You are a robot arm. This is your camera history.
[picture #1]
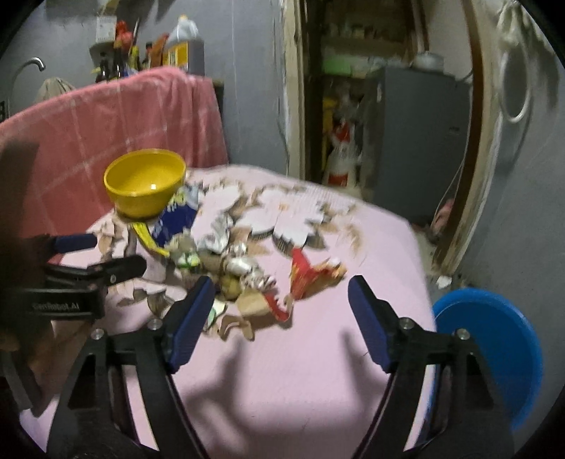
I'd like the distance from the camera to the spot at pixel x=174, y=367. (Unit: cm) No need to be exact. 6 cm.
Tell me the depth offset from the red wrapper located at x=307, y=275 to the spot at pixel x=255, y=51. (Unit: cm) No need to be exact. 34 cm.
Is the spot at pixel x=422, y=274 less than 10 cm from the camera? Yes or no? No.
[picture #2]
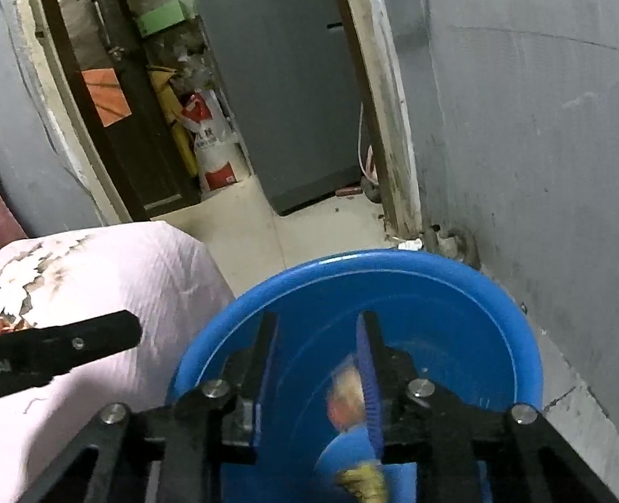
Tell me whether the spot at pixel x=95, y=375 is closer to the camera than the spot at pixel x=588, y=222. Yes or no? Yes.
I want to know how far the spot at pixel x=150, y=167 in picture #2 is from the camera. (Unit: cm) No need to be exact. 145 cm.
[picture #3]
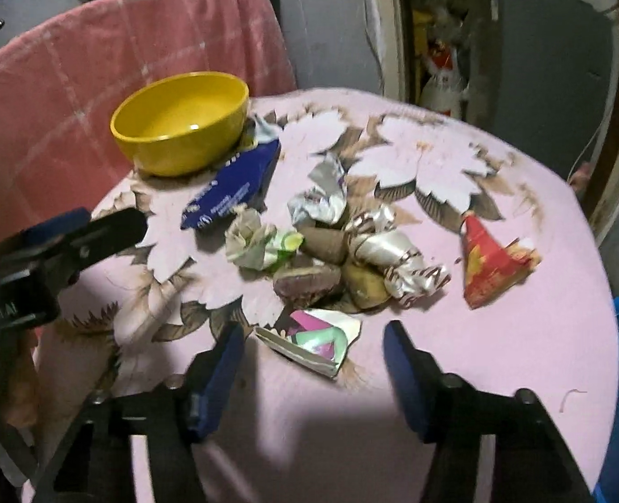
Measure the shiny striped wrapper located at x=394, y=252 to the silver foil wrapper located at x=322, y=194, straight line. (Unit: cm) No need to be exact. 7 cm.
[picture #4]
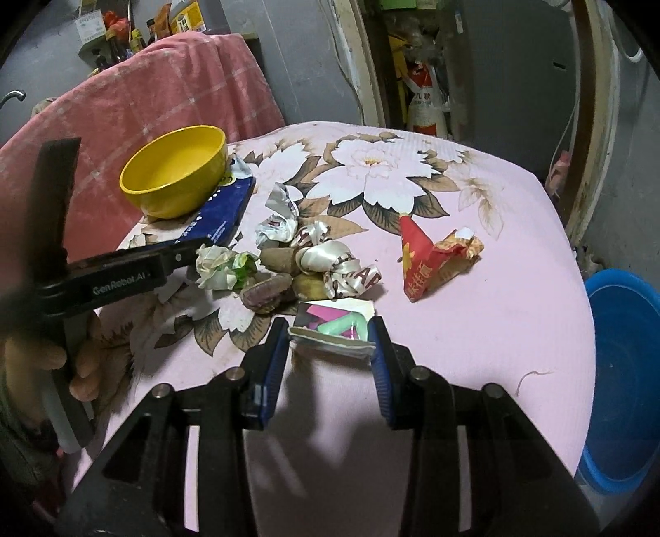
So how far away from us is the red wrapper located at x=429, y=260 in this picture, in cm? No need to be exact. 12 cm.
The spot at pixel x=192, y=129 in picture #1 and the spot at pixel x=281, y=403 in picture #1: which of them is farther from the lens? The spot at pixel x=192, y=129 in picture #1.
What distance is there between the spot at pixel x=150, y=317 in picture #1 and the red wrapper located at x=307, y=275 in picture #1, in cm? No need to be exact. 15 cm.
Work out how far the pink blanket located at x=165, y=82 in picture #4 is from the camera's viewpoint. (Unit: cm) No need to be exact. 26 cm.
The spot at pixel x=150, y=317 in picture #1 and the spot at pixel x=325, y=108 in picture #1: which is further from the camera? The spot at pixel x=325, y=108 in picture #1.
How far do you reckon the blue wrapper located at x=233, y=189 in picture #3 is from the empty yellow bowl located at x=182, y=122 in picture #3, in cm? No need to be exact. 16 cm.
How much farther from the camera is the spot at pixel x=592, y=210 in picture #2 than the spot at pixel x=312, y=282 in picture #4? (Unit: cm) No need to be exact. 22 cm.
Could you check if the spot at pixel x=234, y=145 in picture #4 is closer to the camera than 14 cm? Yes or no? No.
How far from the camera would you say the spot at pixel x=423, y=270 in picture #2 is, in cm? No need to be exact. 29 cm.
